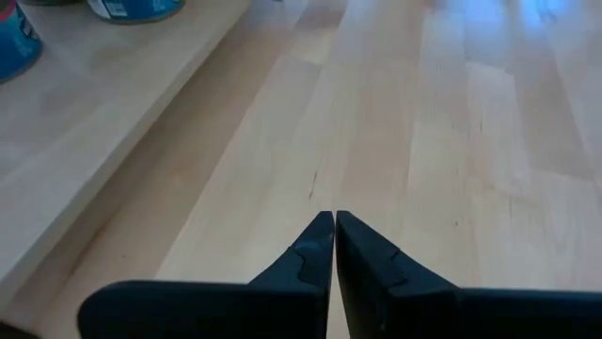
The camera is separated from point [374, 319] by 0.06 m.
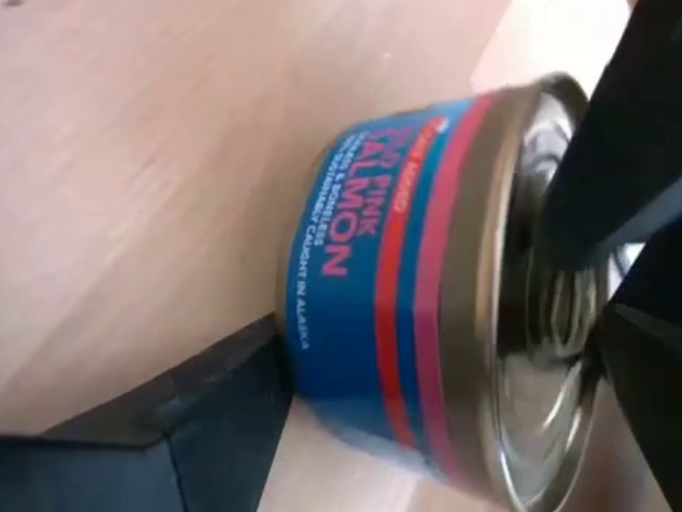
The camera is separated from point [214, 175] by 0.09 m.
